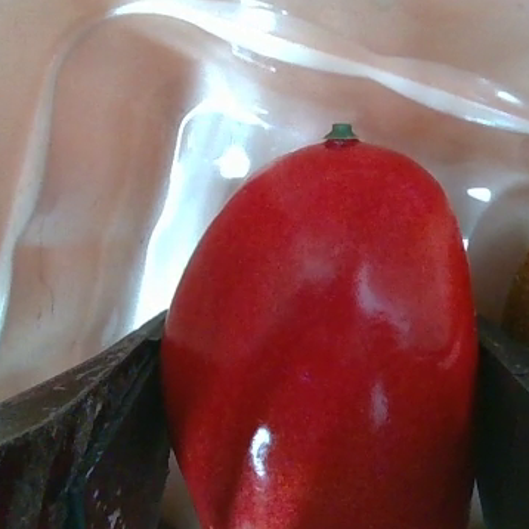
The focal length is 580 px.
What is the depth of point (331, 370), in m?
0.095
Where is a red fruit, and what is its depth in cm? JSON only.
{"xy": [319, 343], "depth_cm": 9.6}
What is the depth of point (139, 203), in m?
0.152
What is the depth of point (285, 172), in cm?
11.1
